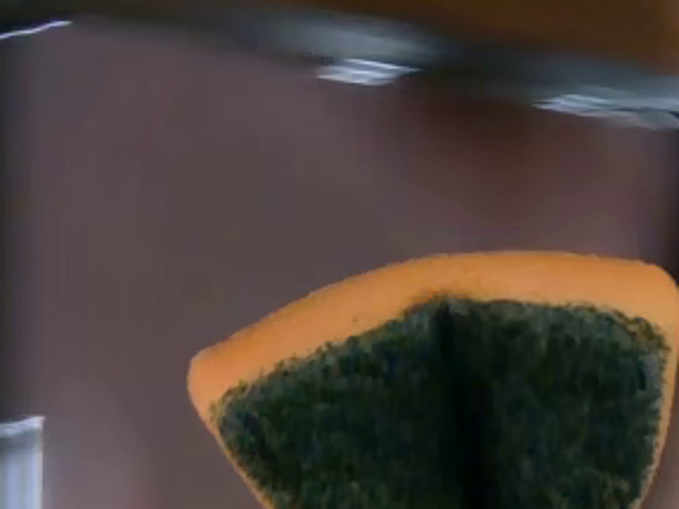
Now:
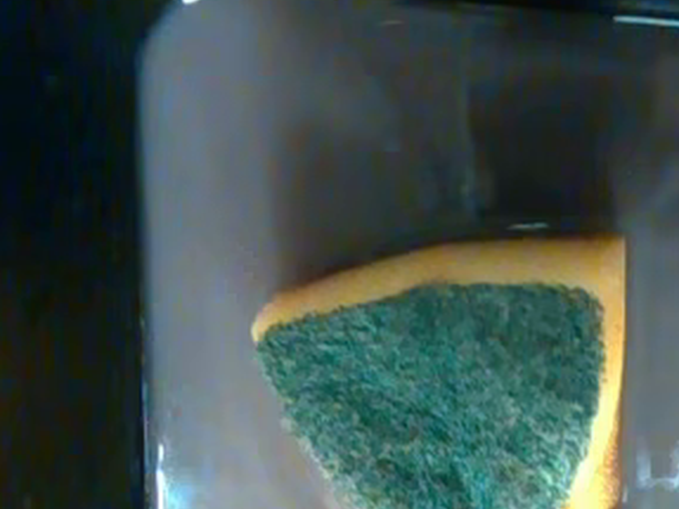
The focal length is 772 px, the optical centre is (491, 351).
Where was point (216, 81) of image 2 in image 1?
[75, 81]
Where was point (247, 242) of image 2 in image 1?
[96, 189]
